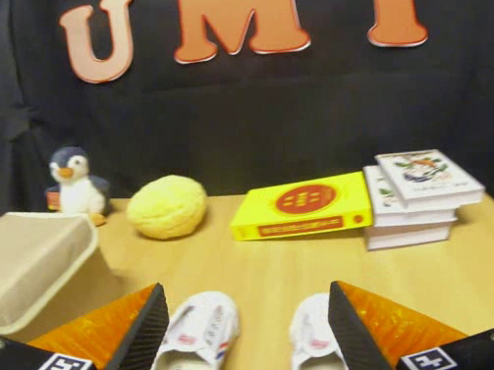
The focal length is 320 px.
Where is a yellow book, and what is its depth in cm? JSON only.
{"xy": [311, 206], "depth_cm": 61.8}
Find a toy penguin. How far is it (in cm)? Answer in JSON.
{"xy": [84, 189], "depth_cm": 72.7}
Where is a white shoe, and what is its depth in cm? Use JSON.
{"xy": [202, 353], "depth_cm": 27.2}
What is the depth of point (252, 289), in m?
0.47
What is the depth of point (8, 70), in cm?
93.7
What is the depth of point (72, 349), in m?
0.08
